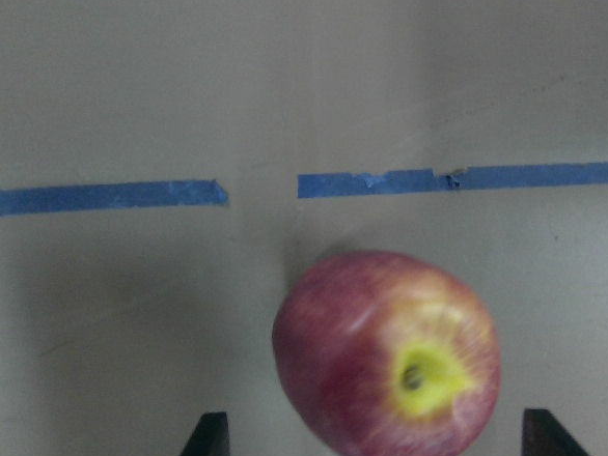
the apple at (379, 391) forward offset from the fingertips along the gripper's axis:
2.5cm
